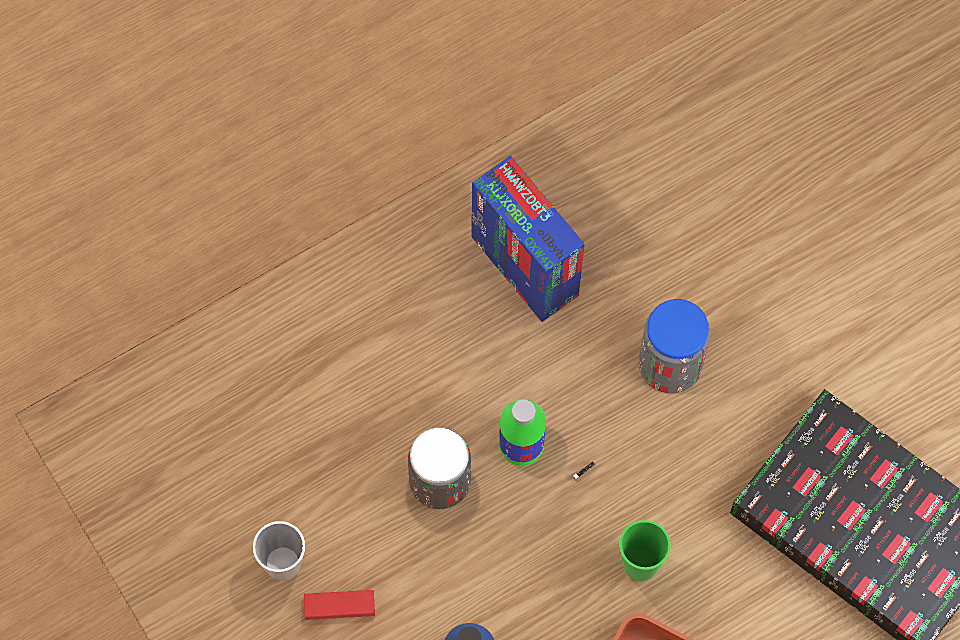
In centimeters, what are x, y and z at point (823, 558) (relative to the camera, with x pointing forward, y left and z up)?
(365.5, -44.8, -31.1)

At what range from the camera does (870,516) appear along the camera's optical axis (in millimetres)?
3675

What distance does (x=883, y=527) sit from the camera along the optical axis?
3.67m

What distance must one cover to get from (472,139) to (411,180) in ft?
0.43

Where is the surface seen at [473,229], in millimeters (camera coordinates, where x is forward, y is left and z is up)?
(3829, 9, 123)

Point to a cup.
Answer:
(644, 549)

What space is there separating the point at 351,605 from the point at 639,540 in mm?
387

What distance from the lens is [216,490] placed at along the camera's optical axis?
12.268 feet

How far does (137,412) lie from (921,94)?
1.18 meters

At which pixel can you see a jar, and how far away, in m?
[674,346], 3.653 m

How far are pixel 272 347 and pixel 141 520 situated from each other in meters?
0.30

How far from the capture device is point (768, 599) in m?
3.69

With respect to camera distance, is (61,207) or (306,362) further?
(61,207)

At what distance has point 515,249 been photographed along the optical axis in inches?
145.76

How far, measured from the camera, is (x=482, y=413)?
377.8 centimetres

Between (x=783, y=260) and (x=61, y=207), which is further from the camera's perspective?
(x=61, y=207)

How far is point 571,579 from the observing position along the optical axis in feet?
12.14

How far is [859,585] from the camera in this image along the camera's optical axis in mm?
3643
